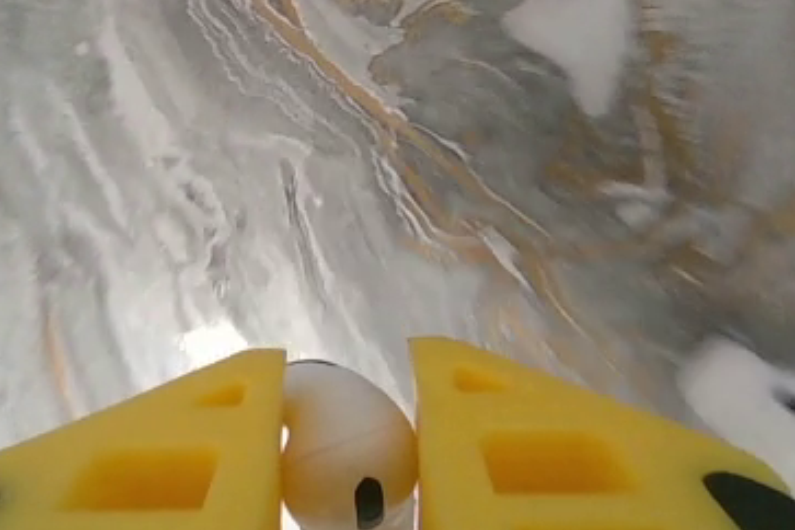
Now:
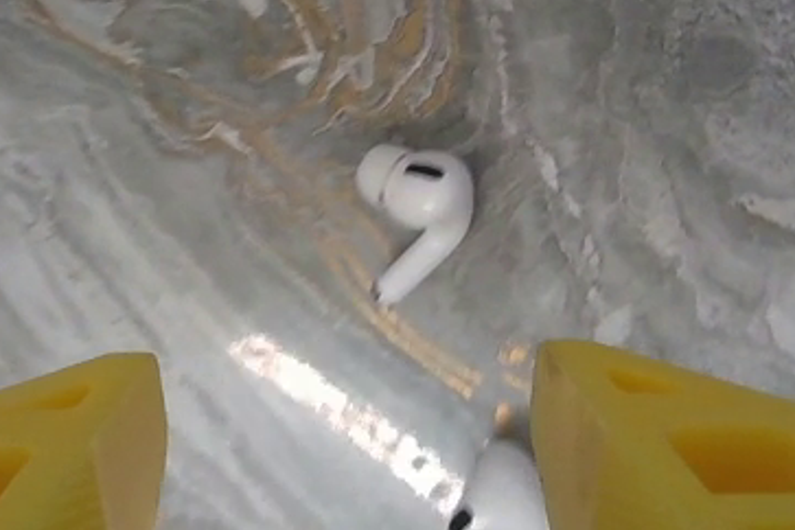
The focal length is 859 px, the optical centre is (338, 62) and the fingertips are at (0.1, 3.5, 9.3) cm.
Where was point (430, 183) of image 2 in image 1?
out of view
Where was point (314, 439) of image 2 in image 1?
out of view
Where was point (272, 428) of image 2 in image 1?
out of view
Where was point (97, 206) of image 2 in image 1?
[283, 274]
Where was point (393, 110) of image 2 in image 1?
[744, 297]
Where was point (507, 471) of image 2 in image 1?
out of view
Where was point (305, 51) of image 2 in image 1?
[643, 182]
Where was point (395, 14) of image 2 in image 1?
[788, 178]
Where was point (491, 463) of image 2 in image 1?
out of view
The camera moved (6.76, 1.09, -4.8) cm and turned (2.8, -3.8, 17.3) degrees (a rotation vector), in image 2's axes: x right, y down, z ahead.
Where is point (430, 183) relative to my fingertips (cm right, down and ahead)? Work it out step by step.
Same point in image 1: out of view, so can't triangulate
Depth ≈ 15.4 cm
Right of the camera = (x − centre x) × depth ÷ focal length = (430 − 338) × 15.4 ÷ 859 = 1.6 cm
Down from the camera = (y − centre y) × depth ÷ focal length = (183 − 62) × 15.4 ÷ 859 = 2.2 cm
From the fingertips = (right, down, depth) − fingertips = (1.6, 2.2, 15.4) − (0.1, 3.5, 9.3) = (1.5, -1.3, 6.1) cm
If I closed now, would that point be between the fingertips? no
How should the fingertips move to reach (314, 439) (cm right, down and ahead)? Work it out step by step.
Same point in image 1: out of view, so can't triangulate
Depth ≈ 17.9 cm
Right of the camera = (x − centre x) × depth ÷ focal length = (314 − 338) × 17.9 ÷ 859 = -0.5 cm
Down from the camera = (y − centre y) × depth ÷ focal length = (439 − 62) × 17.9 ÷ 859 = 7.9 cm
From the fingertips = (right, down, depth) − fingertips = (-0.5, 7.9, 17.9) − (0.1, 3.5, 9.3) = (-0.6, 4.4, 8.6) cm
If I closed now, would that point be between the fingertips? no
